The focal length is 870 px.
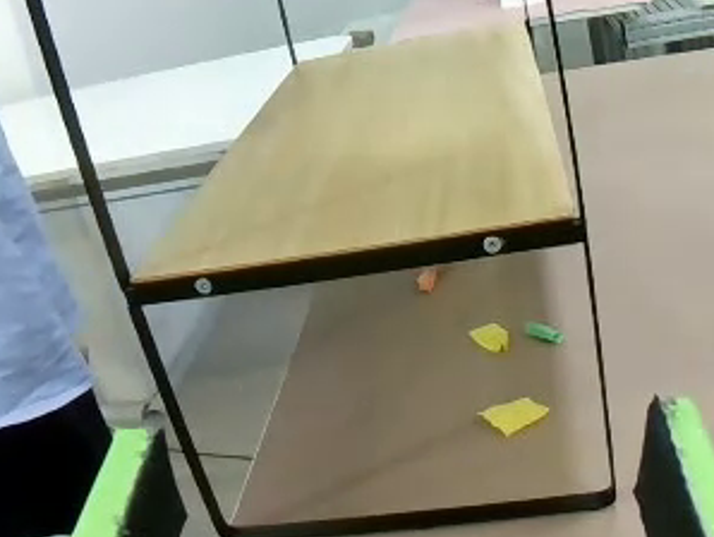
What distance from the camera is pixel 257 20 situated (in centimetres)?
367.8

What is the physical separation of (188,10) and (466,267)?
255.2cm

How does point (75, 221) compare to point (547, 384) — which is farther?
point (75, 221)

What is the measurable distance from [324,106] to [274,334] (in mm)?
1944

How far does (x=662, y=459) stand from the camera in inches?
4.99

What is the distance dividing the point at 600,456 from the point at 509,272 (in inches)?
9.14

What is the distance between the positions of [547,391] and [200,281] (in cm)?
23.9

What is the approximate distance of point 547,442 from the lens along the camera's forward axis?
473 millimetres

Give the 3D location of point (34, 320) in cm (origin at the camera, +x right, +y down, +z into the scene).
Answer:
(-25.6, 4.5, 66.0)

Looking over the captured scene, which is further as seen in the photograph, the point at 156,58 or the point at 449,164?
the point at 156,58

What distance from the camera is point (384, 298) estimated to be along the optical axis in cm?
66.9

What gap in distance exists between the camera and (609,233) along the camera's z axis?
26.58 inches

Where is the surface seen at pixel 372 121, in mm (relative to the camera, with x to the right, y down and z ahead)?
(10, -90, 524)

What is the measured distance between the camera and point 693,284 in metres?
0.579

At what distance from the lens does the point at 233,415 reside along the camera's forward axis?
2.185 m

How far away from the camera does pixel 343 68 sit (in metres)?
0.663

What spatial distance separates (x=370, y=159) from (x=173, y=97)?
114.0 cm

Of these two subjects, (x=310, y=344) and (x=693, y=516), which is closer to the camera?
(x=693, y=516)

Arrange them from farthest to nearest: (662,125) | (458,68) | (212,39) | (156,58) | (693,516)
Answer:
(212,39), (156,58), (662,125), (458,68), (693,516)

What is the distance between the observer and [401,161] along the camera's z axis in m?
0.449

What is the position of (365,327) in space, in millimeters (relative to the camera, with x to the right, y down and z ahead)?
(6, 43, 636)

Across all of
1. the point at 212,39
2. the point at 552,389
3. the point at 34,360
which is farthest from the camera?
the point at 212,39

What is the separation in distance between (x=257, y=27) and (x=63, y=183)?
2.496 metres
